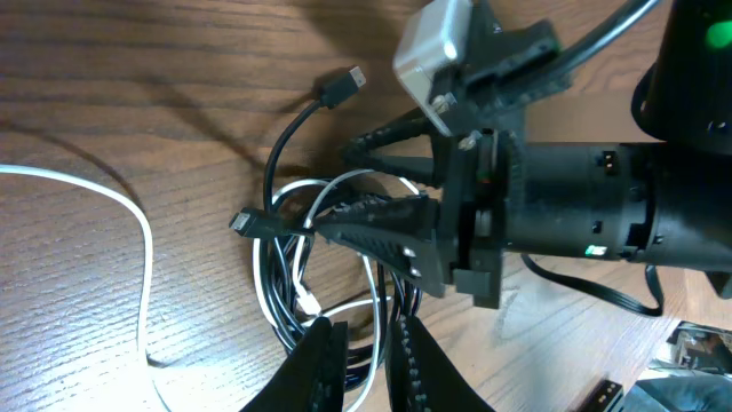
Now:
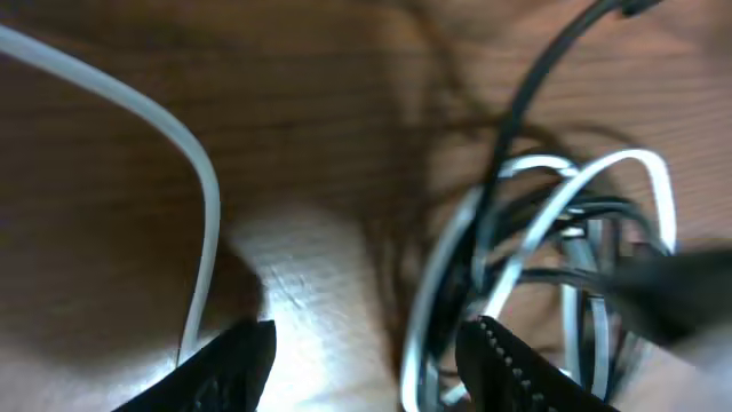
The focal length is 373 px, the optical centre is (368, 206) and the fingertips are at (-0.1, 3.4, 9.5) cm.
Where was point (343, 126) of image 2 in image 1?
[213, 197]
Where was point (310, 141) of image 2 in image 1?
[198, 206]
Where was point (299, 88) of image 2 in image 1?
[188, 183]
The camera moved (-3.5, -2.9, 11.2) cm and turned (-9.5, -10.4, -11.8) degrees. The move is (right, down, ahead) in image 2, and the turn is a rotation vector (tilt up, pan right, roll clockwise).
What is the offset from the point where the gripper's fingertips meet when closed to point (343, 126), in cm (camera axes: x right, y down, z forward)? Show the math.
Match in image 1: (213, 197)
Lens distortion: too large to triangulate
Estimated depth ≈ 9.7 cm
Right of the camera = (x − centre x) × depth ÷ focal length = (343 − 368) × 9.7 ÷ 373 = -0.7 cm
Down from the camera = (y − centre y) × depth ÷ focal length = (126 − 206) × 9.7 ÷ 373 = -2.1 cm
From the fingertips = (right, down, depth) − fingertips = (-0.7, -2.1, 9.7) − (-0.1, 3.4, 9.5) = (-0.6, -5.5, 0.2) cm
Is that point where the fingertips would close? no
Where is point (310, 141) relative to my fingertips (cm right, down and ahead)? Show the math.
Match in image 1: (198, 206)
Lens distortion: small, but there's too little parallax to triangulate reliably
Estimated depth ≈ 9.4 cm
Right of the camera = (x − centre x) × depth ÷ focal length = (310 − 368) × 9.4 ÷ 373 = -1.5 cm
Down from the camera = (y − centre y) × depth ÷ focal length = (141 − 206) × 9.4 ÷ 373 = -1.6 cm
From the fingertips = (right, down, depth) − fingertips = (-1.5, -1.6, 9.4) − (-0.1, 3.4, 9.5) = (-1.4, -5.0, -0.1) cm
Is that point where the fingertips would close? no
